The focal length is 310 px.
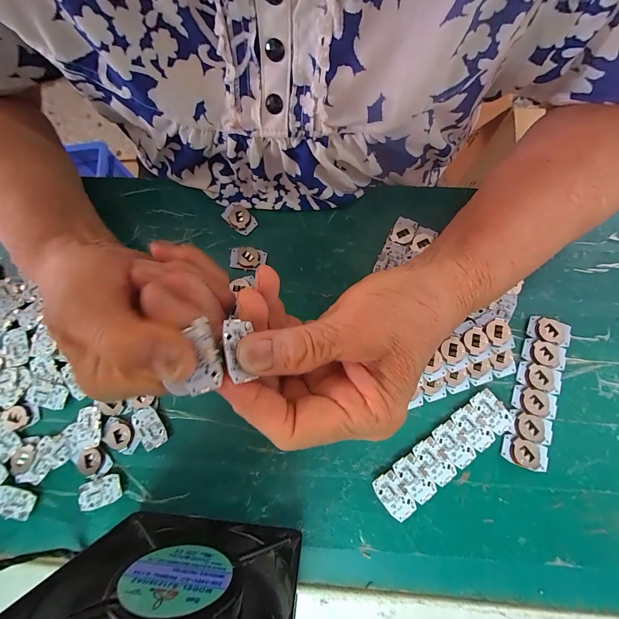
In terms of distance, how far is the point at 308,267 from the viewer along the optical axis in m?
0.25

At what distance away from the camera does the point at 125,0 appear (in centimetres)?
16.8

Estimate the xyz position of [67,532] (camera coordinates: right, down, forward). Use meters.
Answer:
(-0.170, 0.156, 0.216)

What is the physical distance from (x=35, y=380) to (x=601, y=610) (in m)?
0.42

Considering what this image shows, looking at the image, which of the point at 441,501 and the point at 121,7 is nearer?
the point at 121,7

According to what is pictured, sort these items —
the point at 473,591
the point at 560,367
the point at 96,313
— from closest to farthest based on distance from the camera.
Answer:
the point at 96,313 < the point at 473,591 < the point at 560,367

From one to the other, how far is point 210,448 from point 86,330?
0.13 meters

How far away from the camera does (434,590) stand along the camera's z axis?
0.663ft

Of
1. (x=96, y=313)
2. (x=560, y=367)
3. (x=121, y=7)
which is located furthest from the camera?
(x=560, y=367)

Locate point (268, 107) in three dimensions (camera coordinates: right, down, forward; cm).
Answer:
(-2.8, -13.7, 20.9)

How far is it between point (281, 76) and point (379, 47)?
6.1 centimetres

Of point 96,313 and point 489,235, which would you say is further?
point 489,235

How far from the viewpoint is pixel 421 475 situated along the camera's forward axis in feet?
0.69

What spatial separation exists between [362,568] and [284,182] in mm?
291

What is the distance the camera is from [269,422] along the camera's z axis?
142 millimetres

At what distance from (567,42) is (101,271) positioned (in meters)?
0.29

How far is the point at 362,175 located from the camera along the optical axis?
25.6 cm

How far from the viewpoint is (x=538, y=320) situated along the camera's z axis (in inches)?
9.17

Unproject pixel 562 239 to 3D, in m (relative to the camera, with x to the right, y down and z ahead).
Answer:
(0.160, -0.044, 0.196)

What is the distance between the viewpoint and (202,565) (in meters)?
0.16

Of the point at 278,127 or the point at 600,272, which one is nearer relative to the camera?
the point at 278,127

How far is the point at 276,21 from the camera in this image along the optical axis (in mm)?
174

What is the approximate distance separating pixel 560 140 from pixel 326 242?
17.1cm
